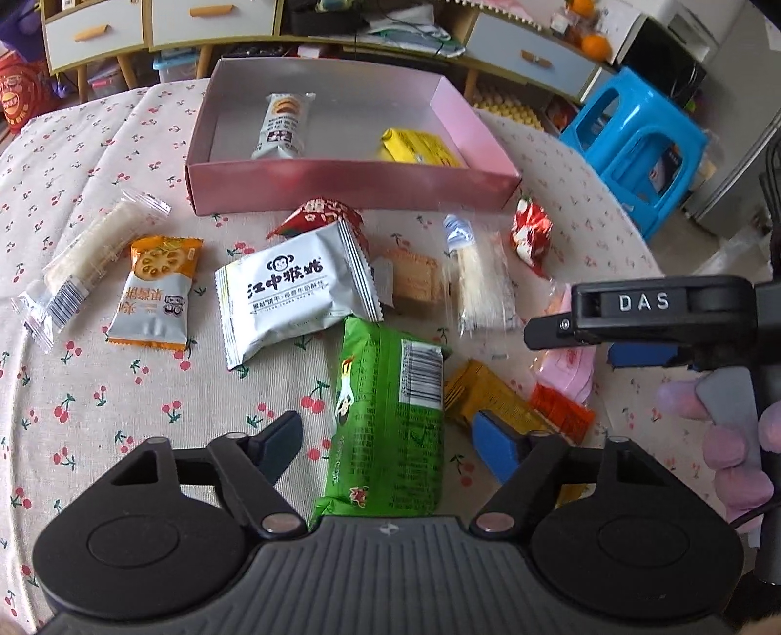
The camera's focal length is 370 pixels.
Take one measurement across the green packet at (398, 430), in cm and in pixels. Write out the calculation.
Actual size ≈ 4.6 cm
Opposite edges: (337, 420), (442, 438)
Apparent size = √((442 − 337)² + (438 − 420)²) = 107 px
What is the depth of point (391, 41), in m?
0.784
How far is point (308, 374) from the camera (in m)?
0.192
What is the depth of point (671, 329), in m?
0.112
